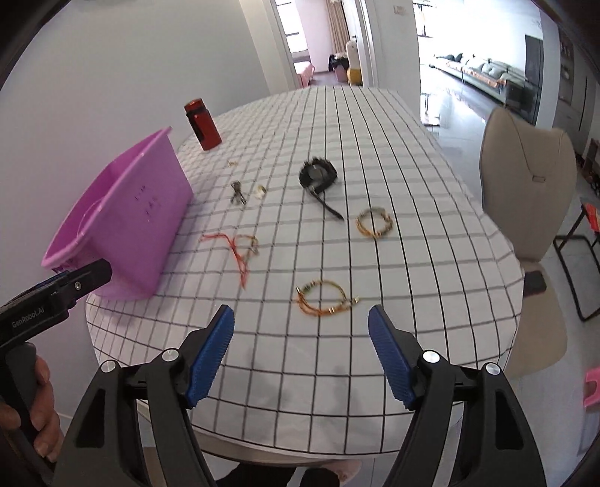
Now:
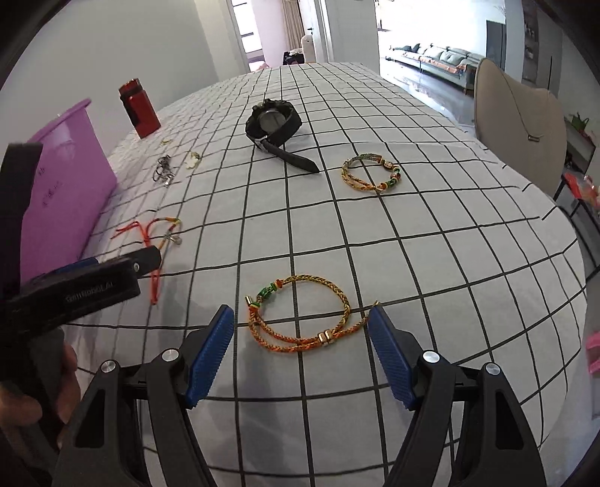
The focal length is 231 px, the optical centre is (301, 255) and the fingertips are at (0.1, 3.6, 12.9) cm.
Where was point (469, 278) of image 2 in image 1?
[413, 294]
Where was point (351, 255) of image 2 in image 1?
[351, 272]
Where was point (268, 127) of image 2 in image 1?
[315, 176]
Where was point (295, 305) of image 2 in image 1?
[320, 294]
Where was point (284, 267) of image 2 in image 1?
[317, 274]
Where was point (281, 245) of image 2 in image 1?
[317, 262]
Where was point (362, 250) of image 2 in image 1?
[357, 271]
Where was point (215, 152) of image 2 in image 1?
[276, 188]
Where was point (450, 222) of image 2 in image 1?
[414, 259]
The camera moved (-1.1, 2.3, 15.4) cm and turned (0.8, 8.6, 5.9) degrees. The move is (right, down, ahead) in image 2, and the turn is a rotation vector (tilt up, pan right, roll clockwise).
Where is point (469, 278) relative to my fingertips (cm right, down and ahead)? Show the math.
Match in image 1: (413, 294)
Lens distortion: too large to triangulate
Depth by eye ≈ 12.7 cm
Right of the camera ≈ 11.5 cm
Down from the camera ≈ 1.6 cm
From the fingertips = (right, down, depth) - fingertips = (11.5, 1.6, 12.7) - (0.1, 3.6, 12.9) = (11.4, -2.0, -0.2) cm
If I closed now, would that point be between the fingertips? no
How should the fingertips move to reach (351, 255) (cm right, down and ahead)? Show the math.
Match in image 1: (351, 272)
Lens distortion: small
Corrected for the turn = (351, 272) rotated by (-0.8, -8.6, -5.9) degrees = (317, 271)
Parallax in x = 317 - 351 = -34 px
Pixels from centre = 317 - 301 = 16 px
Depth = (focal length · move right - pixels from centre · move ahead) / parallax = (231 · (-1.1) - 16 · 15.4) / (-34) = (-254.1 - 246.4) / (-34) = -500.5 / (-34) = 14.7 cm
Right of the camera = (x - centre x) · depth / focal length = (351 - 301) · 14.7 / 231 = 3.2 cm
Down from the camera = (y - centre y) · depth / focal length = (255 - 255) · 14.7 / 231 = 0.0 cm
From the fingertips = (right, down, depth) - fingertips = (3.2, 0.0, 14.7) - (0.1, 3.6, 12.9) = (3.1, -3.6, 1.8) cm
If I closed now, would that point be between the fingertips? no
